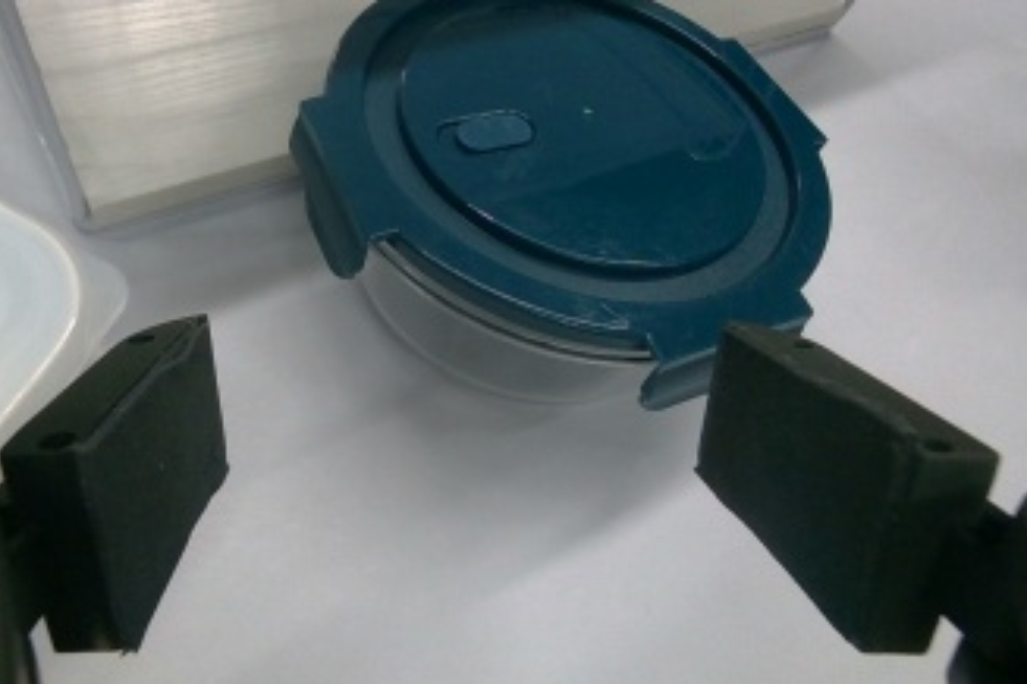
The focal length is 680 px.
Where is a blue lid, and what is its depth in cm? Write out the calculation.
Pixel: (563, 145)
Endpoints: (335, 70), (808, 272)
Span in pixels = √((808 - 335)² + (272 - 70)²) = 514 px
True span ≈ 13.9 cm
Distance from the camera = focal length · true span / span in pixels = 680 · 13.9 / 514 = 18.4 cm
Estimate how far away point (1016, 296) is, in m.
0.296
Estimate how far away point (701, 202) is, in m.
0.185
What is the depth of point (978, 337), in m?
0.279
